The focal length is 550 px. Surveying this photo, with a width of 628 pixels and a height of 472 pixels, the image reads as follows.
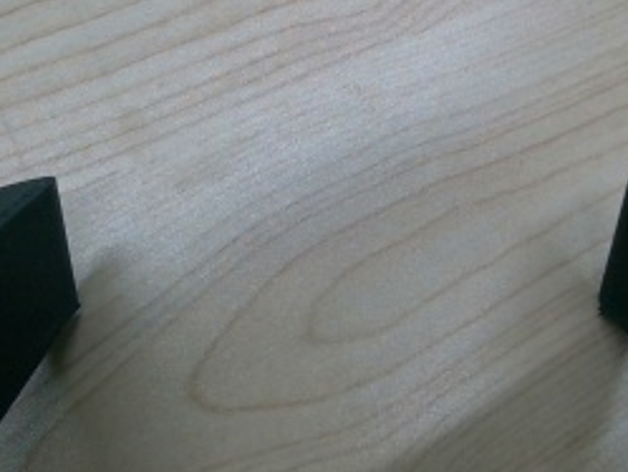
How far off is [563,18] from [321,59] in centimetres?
5.5

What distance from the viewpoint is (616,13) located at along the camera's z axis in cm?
12.2

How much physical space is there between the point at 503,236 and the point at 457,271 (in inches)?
0.45

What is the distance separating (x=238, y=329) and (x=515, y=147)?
0.065 m

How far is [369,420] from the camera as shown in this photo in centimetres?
9.2

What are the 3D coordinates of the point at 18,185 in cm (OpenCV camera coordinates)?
(-4.2, -0.7, 7.6)

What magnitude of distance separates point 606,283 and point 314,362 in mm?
53

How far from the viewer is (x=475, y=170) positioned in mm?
107

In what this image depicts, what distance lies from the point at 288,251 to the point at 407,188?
2.6 cm

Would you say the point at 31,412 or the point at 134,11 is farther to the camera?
the point at 134,11

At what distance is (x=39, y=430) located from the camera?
0.292 ft

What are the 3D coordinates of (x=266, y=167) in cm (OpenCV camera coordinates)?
(-0.9, -1.3, 10.6)

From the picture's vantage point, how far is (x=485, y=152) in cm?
10.9

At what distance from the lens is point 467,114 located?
0.111 m

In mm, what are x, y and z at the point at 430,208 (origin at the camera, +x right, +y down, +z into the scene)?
(22, -5, 104)

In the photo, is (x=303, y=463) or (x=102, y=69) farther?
(x=102, y=69)

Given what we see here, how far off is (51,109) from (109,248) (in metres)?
0.033

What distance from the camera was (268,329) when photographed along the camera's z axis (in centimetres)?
9.6

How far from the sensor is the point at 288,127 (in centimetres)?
10.9

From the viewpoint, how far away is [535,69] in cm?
11.6
